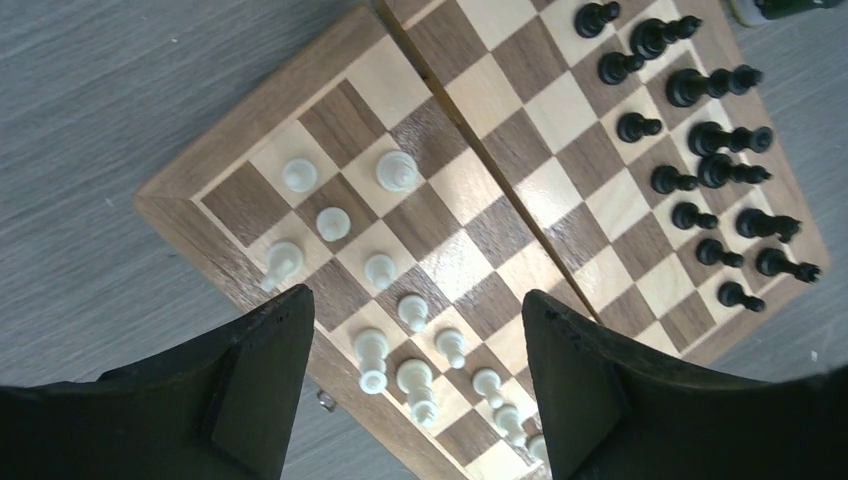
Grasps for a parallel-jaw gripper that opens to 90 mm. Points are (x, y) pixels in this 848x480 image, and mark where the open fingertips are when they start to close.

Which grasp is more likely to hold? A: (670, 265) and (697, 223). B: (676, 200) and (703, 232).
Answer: B

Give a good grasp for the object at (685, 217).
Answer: [[674, 238], [703, 196]]

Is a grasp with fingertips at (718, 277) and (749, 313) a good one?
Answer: Yes

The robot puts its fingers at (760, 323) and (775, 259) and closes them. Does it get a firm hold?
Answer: No

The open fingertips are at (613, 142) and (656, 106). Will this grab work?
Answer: Yes

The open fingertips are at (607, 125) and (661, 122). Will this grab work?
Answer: Yes

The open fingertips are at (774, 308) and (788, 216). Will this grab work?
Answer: Yes

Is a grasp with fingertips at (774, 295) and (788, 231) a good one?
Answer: Yes

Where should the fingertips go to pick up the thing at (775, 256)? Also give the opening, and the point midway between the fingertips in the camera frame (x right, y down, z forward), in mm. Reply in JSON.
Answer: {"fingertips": [[766, 244], [789, 280]], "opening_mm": 33, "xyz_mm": [213, 12, 257]}

